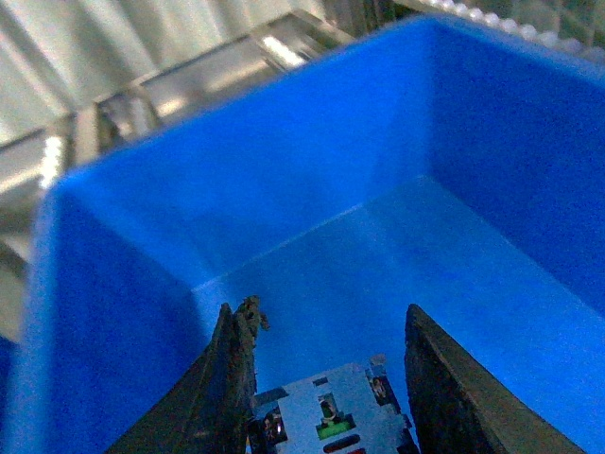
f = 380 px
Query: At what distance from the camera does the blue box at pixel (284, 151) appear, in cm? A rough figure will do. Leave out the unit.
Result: 34
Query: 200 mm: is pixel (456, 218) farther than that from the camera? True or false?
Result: True
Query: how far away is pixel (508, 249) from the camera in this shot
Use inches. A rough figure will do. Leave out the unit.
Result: 13
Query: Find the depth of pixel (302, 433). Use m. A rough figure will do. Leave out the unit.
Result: 0.08
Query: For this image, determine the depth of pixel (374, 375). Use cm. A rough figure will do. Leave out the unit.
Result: 9
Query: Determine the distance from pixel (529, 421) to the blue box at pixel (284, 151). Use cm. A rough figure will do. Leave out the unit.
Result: 30
